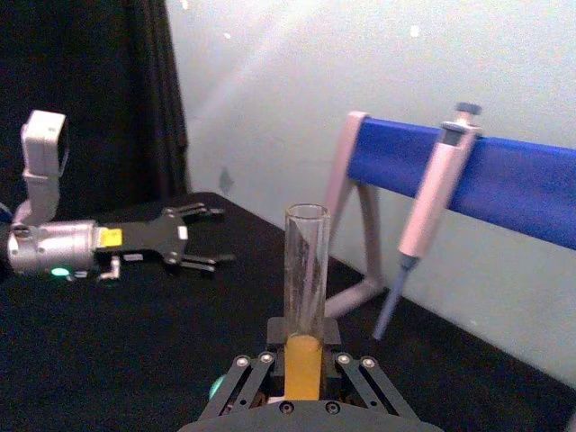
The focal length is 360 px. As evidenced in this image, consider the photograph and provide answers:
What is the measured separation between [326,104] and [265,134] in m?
0.179

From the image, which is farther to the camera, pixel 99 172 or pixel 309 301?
pixel 99 172

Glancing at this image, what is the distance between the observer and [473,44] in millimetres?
380

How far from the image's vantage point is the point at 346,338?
0.451 metres

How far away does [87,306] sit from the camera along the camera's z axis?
49.7cm

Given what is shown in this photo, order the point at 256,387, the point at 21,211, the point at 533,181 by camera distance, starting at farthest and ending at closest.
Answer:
the point at 21,211 → the point at 533,181 → the point at 256,387

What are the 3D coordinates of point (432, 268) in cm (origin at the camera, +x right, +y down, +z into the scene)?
(20.3, 7.3, 49.0)

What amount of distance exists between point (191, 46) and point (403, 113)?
608mm

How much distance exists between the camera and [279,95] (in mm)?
652

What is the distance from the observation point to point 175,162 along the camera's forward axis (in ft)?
3.315

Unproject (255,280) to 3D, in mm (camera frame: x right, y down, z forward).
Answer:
(-49, 102, 567)

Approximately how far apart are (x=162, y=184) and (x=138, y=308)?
577mm

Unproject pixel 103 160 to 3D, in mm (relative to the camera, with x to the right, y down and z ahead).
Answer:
(-480, -147, 929)

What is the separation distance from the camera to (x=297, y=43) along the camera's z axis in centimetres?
58.2

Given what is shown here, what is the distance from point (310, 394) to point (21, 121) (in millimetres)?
936

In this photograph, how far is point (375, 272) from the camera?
1.721 ft

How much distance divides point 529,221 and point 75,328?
1.689 feet

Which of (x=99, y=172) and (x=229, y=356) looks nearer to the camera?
(x=229, y=356)

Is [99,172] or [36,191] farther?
[99,172]

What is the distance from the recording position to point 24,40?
0.759 metres

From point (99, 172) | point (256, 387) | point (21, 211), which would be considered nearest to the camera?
point (256, 387)

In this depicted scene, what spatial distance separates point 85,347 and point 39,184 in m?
0.222

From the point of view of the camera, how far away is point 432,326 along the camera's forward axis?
1.546ft
